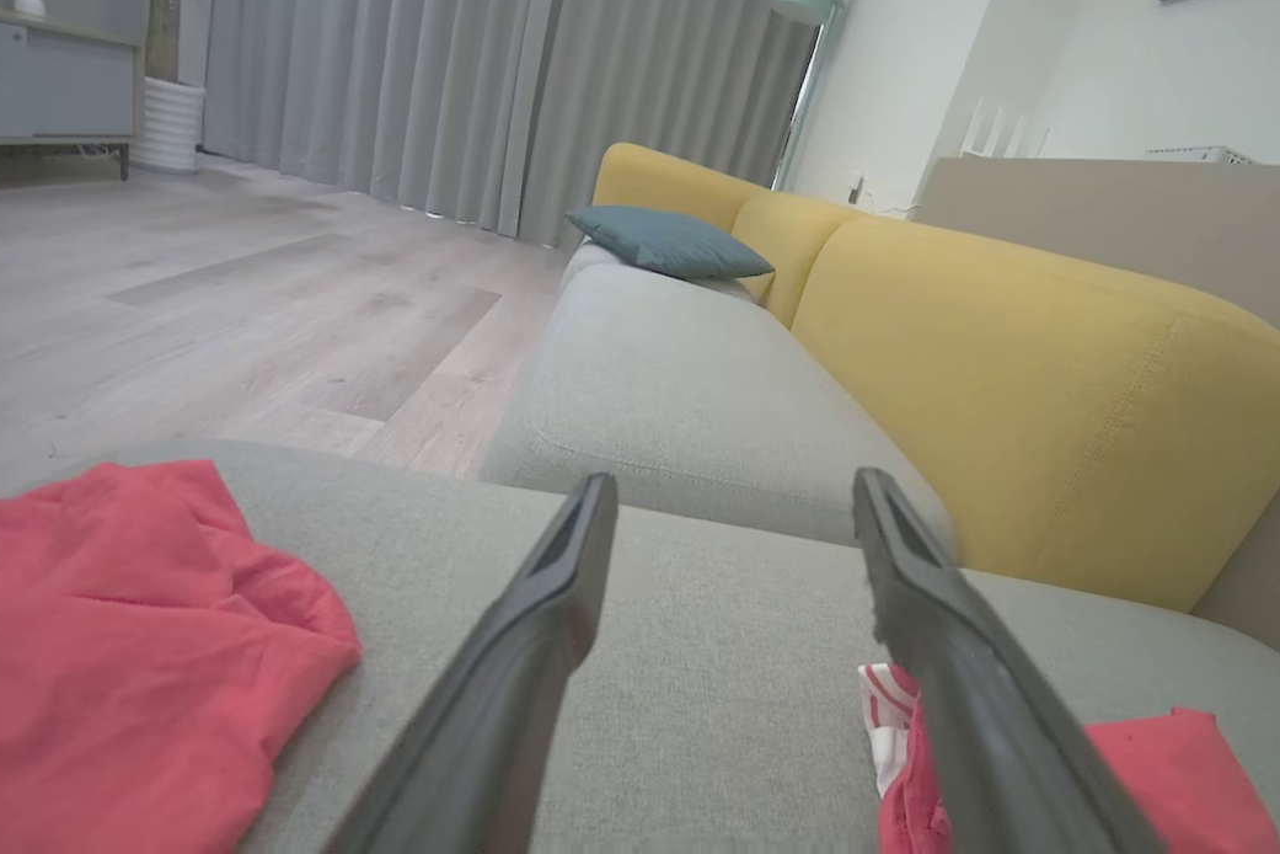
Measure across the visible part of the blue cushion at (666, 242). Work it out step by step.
Real size: about 63.9 cm
Endpoints: (567, 215), (772, 271)
Size in pixels = sqrt((772 - 567)^2 + (271 - 215)^2) = 213 px
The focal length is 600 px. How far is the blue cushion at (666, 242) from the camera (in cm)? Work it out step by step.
Depth = focal length * real size / size in pixels = 600 * 63.9 / 213 = 180.0 cm
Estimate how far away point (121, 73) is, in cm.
200.3
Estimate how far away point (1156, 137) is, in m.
1.336
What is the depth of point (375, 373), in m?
1.355
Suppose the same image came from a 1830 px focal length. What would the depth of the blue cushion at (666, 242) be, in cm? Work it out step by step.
Depth = focal length * real size / size in pixels = 1830 * 63.9 / 213 = 549.0 cm
